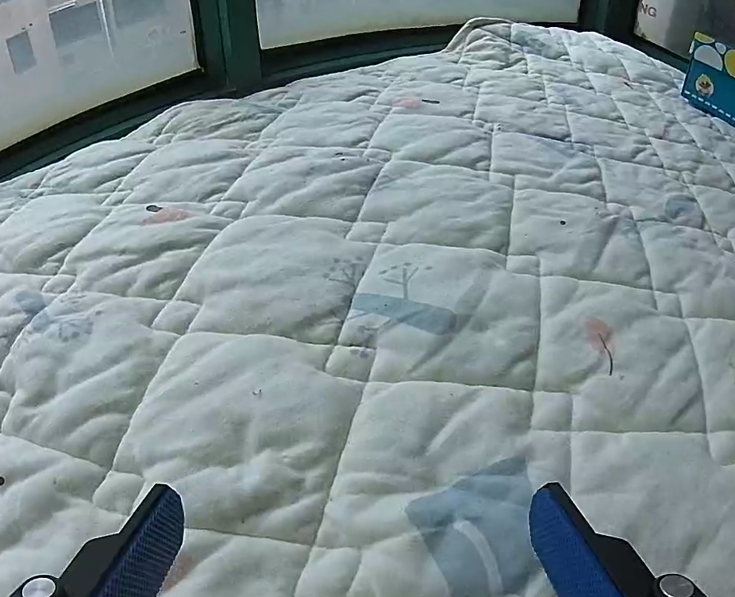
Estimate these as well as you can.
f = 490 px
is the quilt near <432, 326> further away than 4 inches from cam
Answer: yes
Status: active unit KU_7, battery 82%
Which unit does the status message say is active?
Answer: The active unit is KU_7.
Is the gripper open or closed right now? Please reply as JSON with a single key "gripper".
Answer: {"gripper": "open"}
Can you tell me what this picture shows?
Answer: A pale quilted cover with faded prints of trees and other shapes is spread out beside dark-framed windows, with two blue-padded gripper fingers at the bottom and part of a blue patterned object at the upper right.
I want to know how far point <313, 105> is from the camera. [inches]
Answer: Measured from the camera, point <313, 105> is 13.7 inches away.
